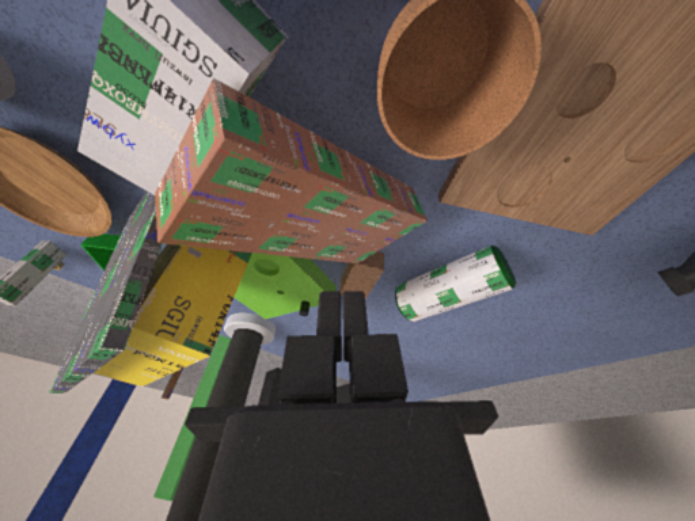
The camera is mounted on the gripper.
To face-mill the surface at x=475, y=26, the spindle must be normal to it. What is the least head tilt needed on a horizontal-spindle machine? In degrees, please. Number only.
90
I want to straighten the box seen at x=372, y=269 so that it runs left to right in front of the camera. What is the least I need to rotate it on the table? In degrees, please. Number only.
74
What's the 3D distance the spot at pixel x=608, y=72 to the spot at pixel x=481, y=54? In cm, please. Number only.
9
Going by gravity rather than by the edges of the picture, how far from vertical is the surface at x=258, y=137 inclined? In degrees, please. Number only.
0
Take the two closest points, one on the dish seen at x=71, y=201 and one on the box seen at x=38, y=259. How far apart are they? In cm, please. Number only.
7
